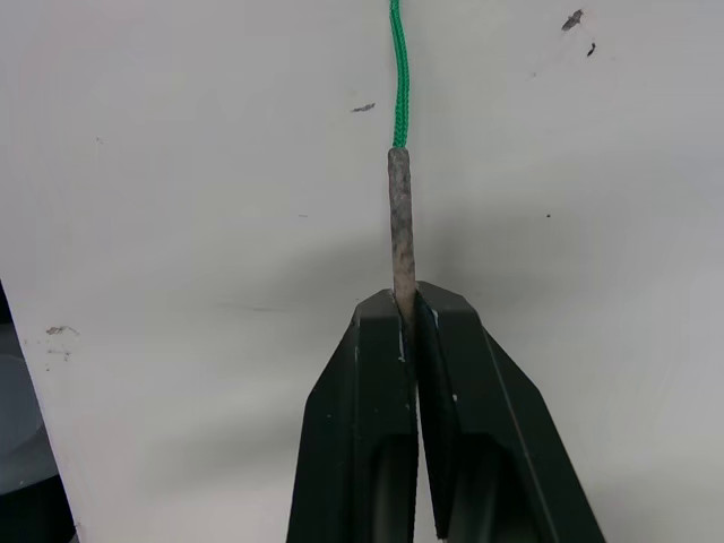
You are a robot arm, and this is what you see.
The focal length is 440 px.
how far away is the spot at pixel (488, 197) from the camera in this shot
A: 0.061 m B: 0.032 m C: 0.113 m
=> C
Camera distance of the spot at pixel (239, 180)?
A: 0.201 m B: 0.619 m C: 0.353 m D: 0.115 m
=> D
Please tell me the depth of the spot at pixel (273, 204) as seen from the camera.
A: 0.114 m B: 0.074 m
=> A
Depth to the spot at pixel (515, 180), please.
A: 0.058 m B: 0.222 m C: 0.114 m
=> C
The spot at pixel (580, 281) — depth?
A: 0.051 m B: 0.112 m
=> B
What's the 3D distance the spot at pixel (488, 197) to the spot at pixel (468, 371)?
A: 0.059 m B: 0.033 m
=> A
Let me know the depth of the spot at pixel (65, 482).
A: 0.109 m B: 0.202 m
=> A
